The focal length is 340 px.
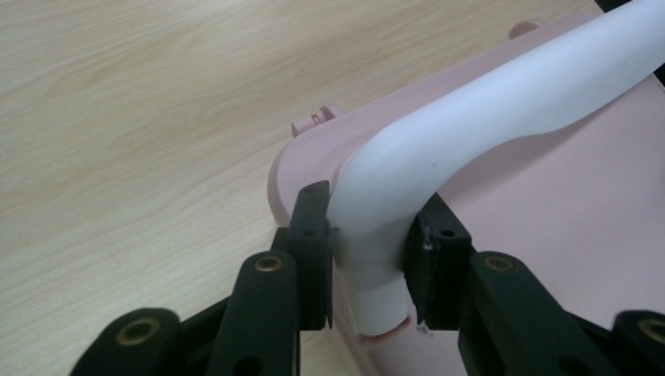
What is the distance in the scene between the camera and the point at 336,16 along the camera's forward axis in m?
0.336

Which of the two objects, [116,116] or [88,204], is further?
[116,116]

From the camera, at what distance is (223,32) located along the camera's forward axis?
30.8cm

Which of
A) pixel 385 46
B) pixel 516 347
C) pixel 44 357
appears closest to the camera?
pixel 516 347

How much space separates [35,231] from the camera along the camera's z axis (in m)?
0.239

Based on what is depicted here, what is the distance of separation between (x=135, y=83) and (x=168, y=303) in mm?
180

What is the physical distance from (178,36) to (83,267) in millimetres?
203

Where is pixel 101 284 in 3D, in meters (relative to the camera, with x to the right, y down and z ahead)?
(-0.163, 0.068, 0.238)

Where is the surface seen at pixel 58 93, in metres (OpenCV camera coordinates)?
(-0.217, -0.076, 0.268)

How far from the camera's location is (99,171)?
0.846ft

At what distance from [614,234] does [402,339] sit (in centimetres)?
12.9

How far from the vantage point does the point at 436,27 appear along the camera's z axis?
0.356 meters

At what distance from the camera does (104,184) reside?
0.256m

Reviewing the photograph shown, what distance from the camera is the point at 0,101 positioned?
258 mm

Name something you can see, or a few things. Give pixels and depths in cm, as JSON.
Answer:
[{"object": "handle", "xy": [502, 101], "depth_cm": 9.7}]

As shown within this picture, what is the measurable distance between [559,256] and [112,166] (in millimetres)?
296

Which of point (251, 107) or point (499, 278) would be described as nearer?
point (499, 278)

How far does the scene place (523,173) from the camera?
0.160 meters
